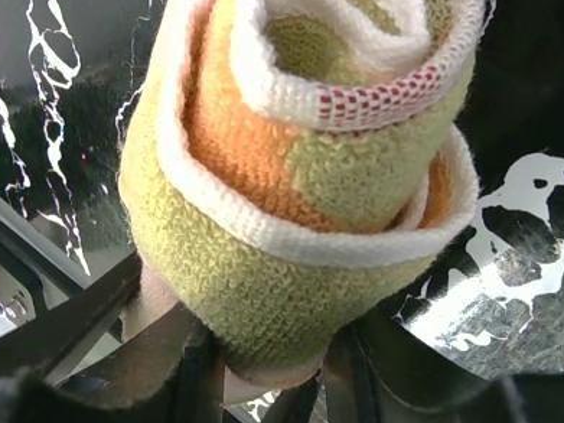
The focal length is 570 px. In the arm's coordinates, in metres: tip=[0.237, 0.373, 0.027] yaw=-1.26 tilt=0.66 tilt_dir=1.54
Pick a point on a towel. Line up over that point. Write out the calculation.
Towel: at (297, 176)
Where the gripper would land: (319, 232)
Error right in the image ≈ 0.027 m (measured in the arm's xy plane; from this camera angle, the point appears left of the landing spot)
Error up in the image ≈ 0.060 m
Image right, in the arm's axes = (cos(yaw), sin(yaw)) = (cos(-1.26), sin(-1.26)) = (0.306, -0.952)
Image up, in the arm's axes = (-sin(yaw), cos(yaw)) = (0.952, 0.306)
Move = error right × image right + error up × image up = 0.027 × (0.306, -0.952) + 0.060 × (0.952, 0.306) = (0.065, -0.007) m
Goal = tip + move = (0.237, 0.373) + (0.065, -0.007) = (0.302, 0.366) m
Distance to move = √(0.065² + (-0.007)²) = 0.065 m
Lined up to begin with (within 0.02 m)? 0.065 ≥ 0.02, so no
